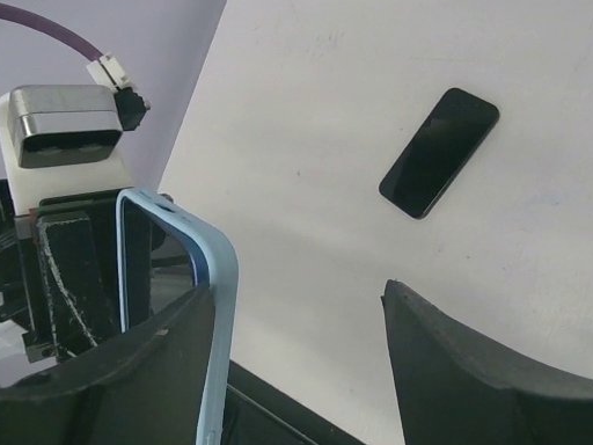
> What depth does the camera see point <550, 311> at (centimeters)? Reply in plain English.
Along the camera's viewing axis, point <550, 311> is 40.8 centimeters out.
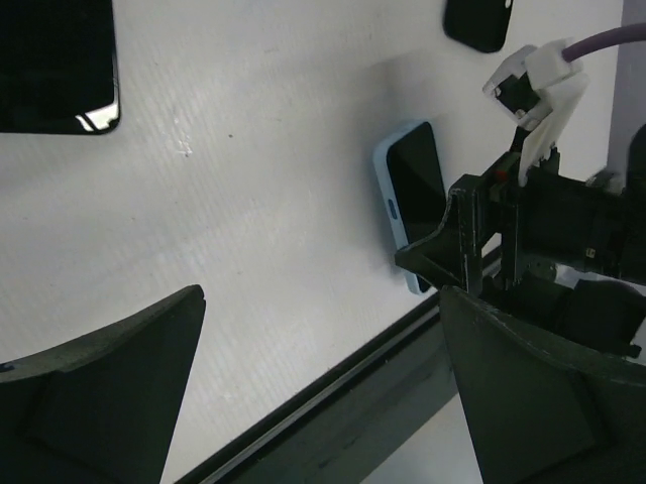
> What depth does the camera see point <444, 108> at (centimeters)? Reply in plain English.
Along the camera's viewing axis, point <444, 108> is 36.0 centimeters out.
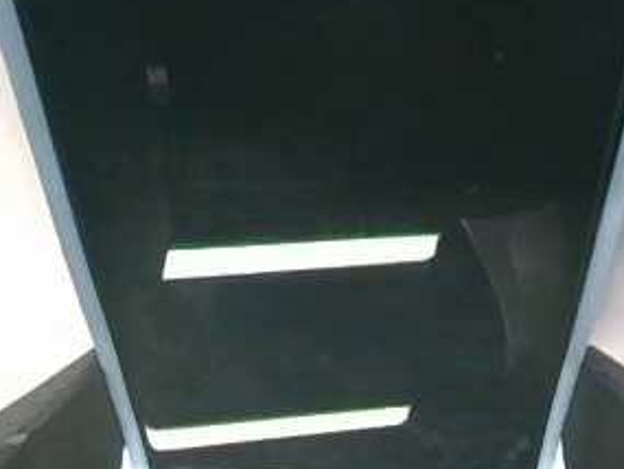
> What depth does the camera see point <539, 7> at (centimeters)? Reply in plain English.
Along the camera's viewing axis, point <539, 7> is 9.2 centimeters out.
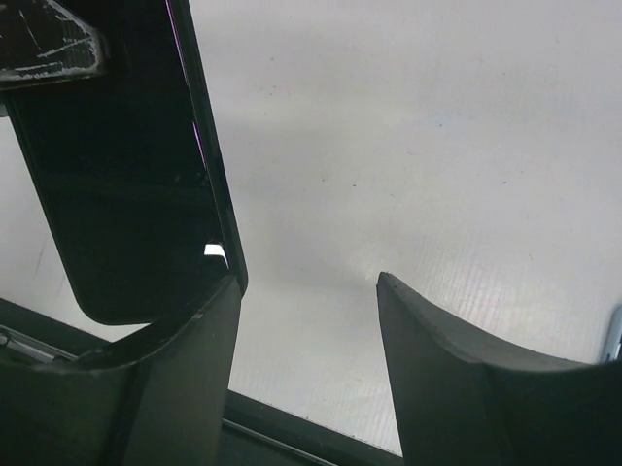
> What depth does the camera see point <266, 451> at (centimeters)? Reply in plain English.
Along the camera's viewing axis, point <266, 451> is 35.2 centimeters out.
